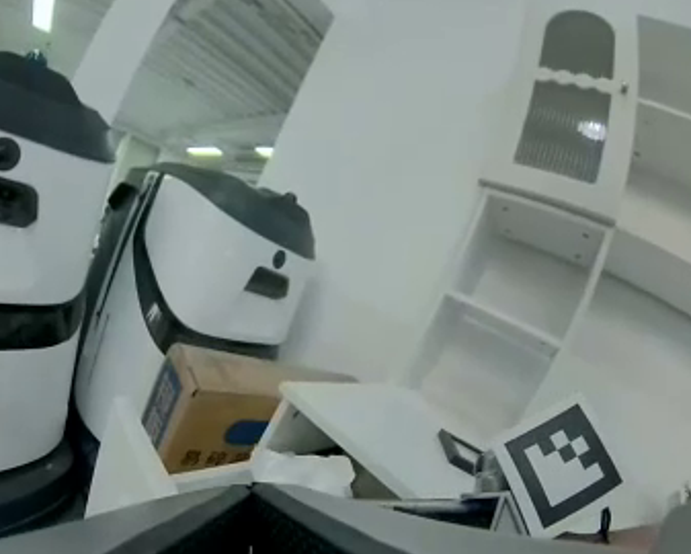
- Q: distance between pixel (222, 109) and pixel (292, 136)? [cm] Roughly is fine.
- 320 cm
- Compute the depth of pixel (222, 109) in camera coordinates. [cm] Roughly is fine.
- 392 cm
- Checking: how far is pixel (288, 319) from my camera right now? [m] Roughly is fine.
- 0.98 m
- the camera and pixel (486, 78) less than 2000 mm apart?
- Yep
